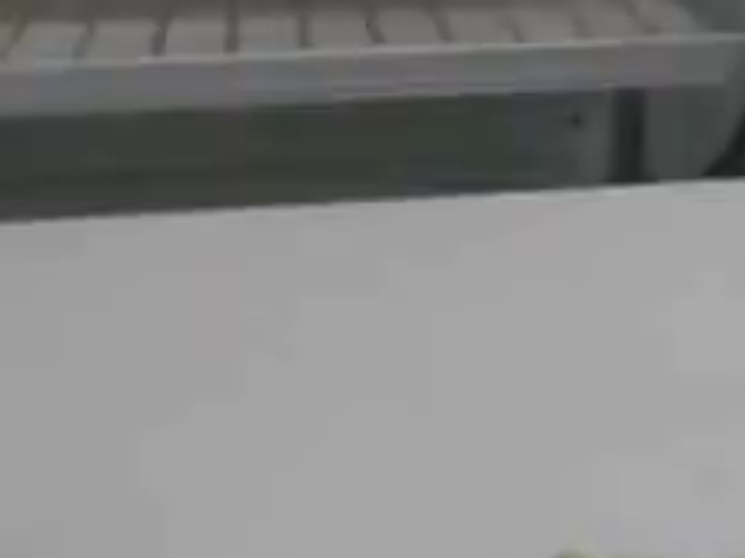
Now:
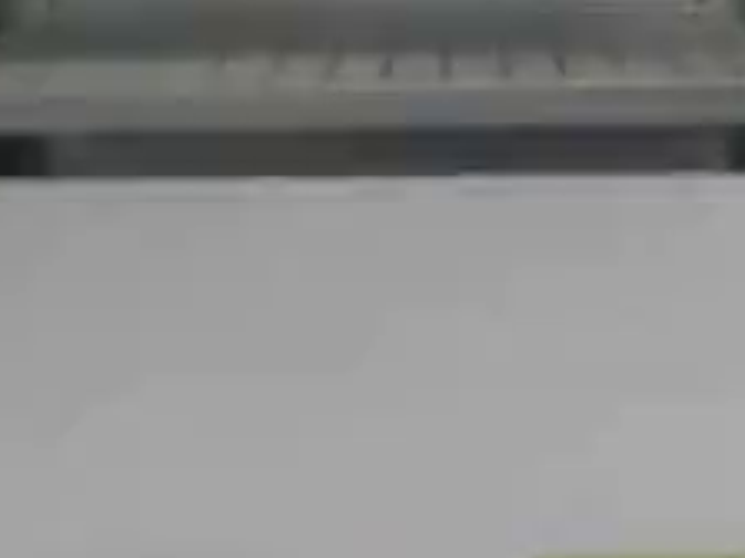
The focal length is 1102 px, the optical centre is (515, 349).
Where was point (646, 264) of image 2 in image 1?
[680, 338]
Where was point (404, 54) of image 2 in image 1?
[250, 17]
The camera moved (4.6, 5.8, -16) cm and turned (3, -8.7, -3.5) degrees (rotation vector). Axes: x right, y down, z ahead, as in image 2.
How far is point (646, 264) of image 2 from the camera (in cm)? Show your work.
In image 1: (680, 338)
Lens distortion: small
With the camera's turn undone = (680, 338) rotated by (-3, 8.7, 3.5) degrees = (855, 412)
Parallax in x = 855 − 646 = 209 px
Pixels from centre = 855 − 515 = 340 px
Depth = (focal length × move right − pixels from centre × move ahead) ÷ parallax = (1102 × 4.6 − 340 × (-16)) ÷ 209 = (5069.2 − (-5440)) ÷ 209 = 10509.2 ÷ 209 = 50.3 cm
